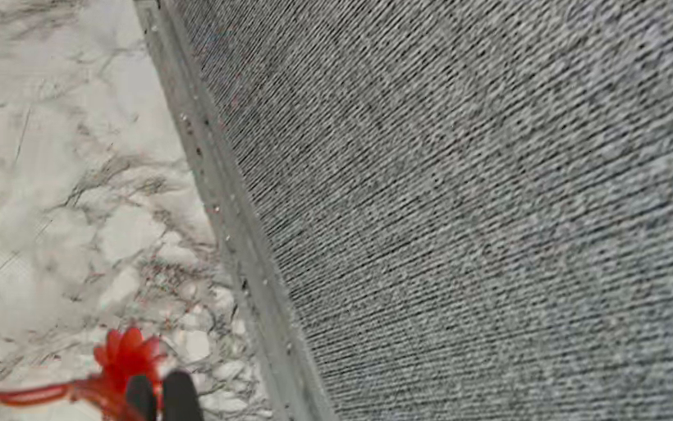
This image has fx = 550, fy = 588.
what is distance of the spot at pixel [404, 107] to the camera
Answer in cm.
43.4 centimetres.
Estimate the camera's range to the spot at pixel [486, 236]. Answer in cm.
41.1 centimetres.
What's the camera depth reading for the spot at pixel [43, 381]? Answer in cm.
37.5 centimetres.
